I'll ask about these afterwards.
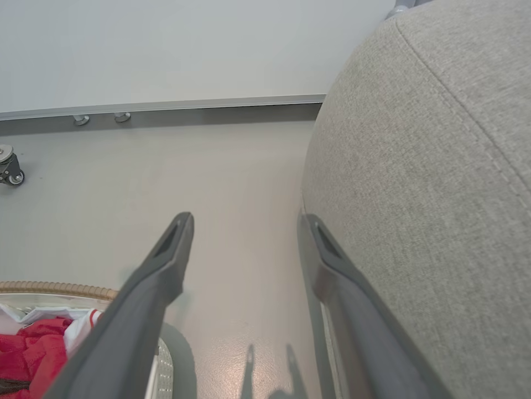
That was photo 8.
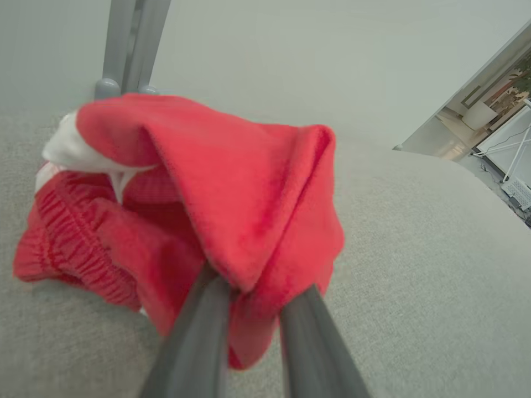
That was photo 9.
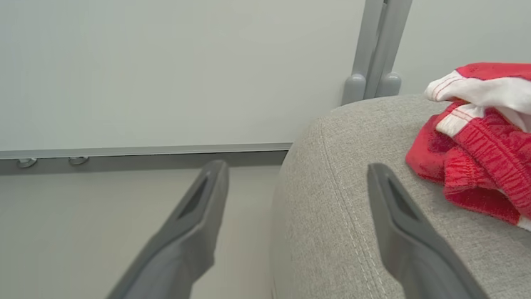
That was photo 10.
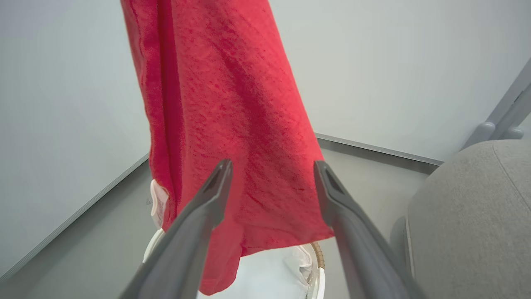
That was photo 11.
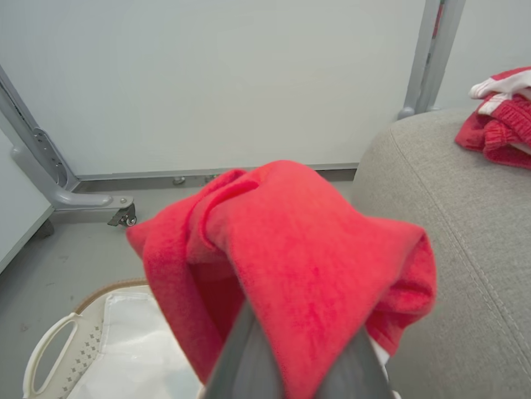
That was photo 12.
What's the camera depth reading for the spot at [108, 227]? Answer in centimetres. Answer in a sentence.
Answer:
In camera coordinates, the spot at [108, 227] has a depth of 78 cm.
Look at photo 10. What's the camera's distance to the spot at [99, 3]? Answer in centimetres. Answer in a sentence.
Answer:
By my estimate, the spot at [99, 3] is 52 cm from the camera.
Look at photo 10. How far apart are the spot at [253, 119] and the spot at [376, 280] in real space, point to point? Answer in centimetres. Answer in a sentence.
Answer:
The distance from the spot at [253, 119] to the spot at [376, 280] is 49 cm.
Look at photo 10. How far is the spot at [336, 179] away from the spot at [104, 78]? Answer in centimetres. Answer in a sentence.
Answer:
As the crow flies, the spot at [336, 179] to the spot at [104, 78] is 47 cm.
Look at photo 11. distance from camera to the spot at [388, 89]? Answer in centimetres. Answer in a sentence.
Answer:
By my estimate, the spot at [388, 89] is 56 cm from the camera.
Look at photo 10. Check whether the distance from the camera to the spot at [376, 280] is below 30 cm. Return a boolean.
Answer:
True
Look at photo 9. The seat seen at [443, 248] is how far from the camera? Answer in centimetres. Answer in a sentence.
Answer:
The scene depth at the seat seen at [443, 248] is 31 cm.
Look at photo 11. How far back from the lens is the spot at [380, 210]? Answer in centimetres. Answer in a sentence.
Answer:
From the lens, the spot at [380, 210] is about 58 cm away.
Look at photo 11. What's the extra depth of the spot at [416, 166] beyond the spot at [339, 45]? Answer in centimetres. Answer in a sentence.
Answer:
The range offset of the spot at [416, 166] beyond the spot at [339, 45] is 17 cm.
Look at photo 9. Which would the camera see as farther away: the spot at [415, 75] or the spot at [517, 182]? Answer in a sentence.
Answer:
From the camera's viewpoint, the farther of the spot at [415, 75] and the spot at [517, 182] is the spot at [517, 182].
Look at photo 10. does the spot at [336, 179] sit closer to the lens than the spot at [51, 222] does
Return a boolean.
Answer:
True
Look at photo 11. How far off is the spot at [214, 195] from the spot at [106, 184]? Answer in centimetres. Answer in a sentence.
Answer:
A straight line from the spot at [106, 184] to the spot at [214, 195] would be 65 cm long.
